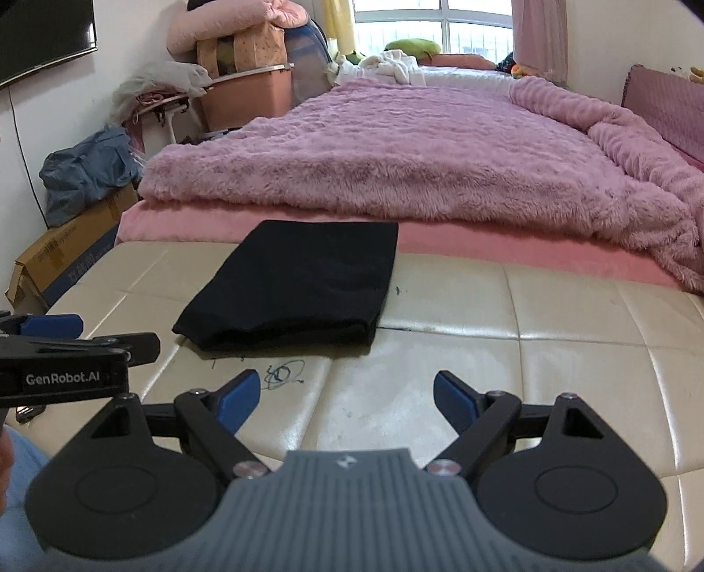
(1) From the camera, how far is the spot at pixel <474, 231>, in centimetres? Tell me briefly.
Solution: The estimated depth of the spot at pixel <474, 231> from the camera is 48.8 centimetres.
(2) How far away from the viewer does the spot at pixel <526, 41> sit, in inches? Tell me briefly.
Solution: The spot at pixel <526, 41> sits 55.1 inches from the camera.
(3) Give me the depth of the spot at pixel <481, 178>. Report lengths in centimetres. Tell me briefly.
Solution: Relative to the camera, the spot at pixel <481, 178> sits at a depth of 47.7 centimetres.
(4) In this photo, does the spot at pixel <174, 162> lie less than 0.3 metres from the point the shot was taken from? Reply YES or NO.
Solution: NO
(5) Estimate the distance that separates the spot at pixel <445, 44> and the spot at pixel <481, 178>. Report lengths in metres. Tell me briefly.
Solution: distance from the spot at pixel <445, 44> to the spot at pixel <481, 178> is roughly 2.550 metres
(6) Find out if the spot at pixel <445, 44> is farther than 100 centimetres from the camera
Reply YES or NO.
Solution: YES
